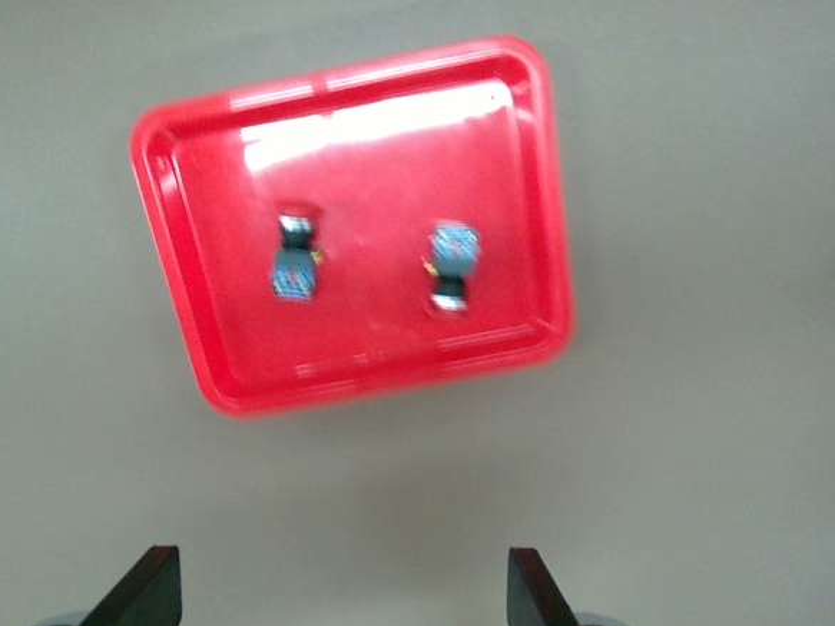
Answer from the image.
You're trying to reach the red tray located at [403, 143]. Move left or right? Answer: right
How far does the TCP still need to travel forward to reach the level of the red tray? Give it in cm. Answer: 31.4
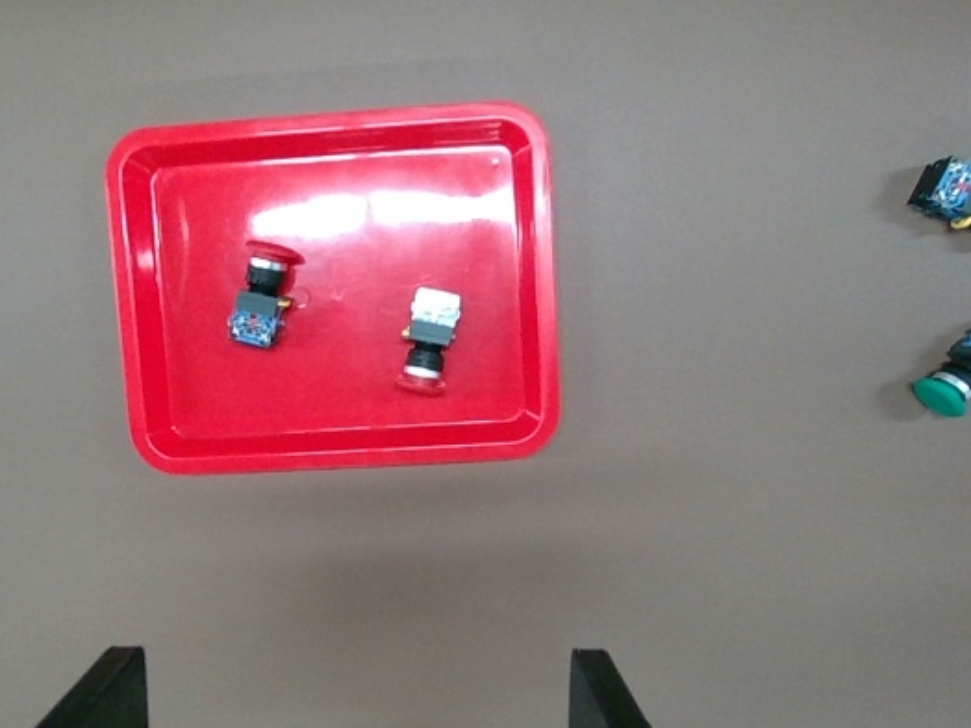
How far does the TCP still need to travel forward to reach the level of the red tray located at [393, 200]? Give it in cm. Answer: 41.0
